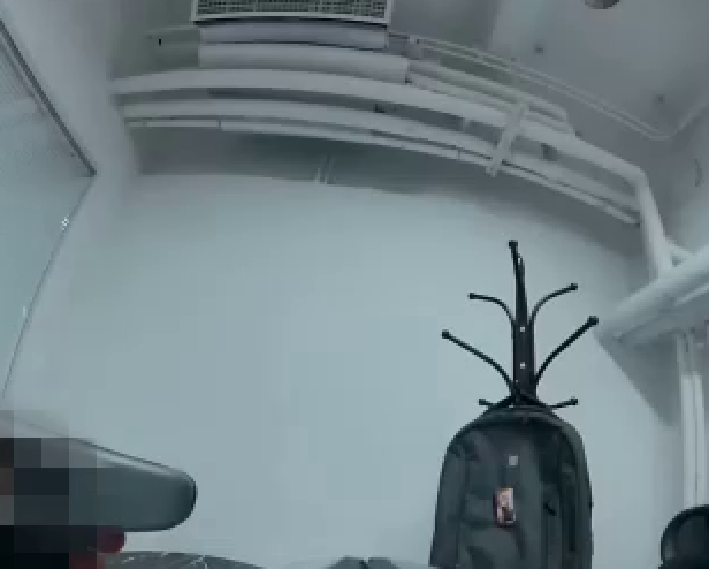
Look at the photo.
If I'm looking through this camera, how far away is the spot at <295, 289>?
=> 1626 mm
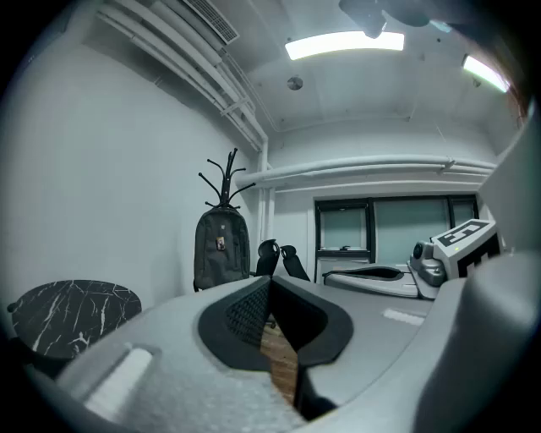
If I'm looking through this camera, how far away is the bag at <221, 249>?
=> 670 mm
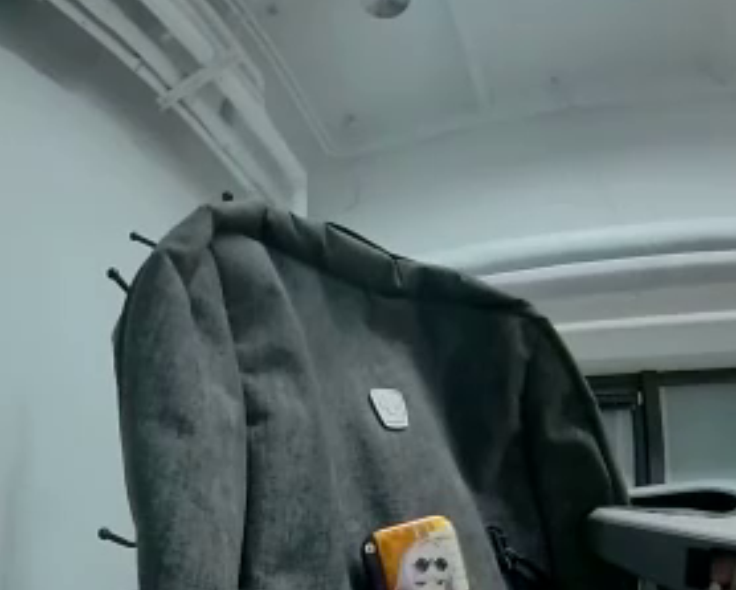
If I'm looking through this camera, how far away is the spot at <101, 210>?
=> 1381 mm
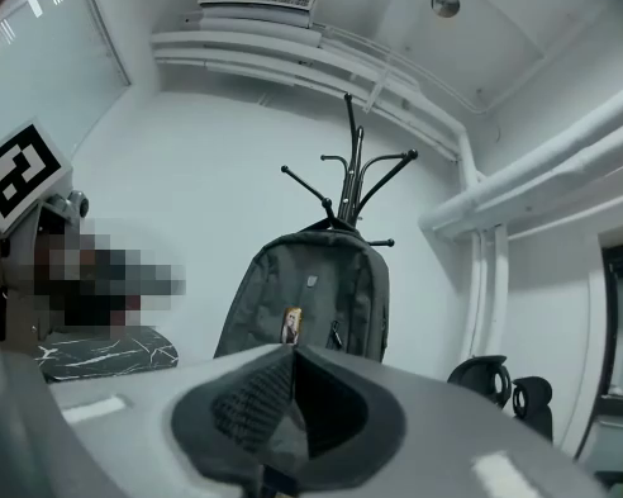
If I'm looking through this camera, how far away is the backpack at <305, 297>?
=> 360 mm
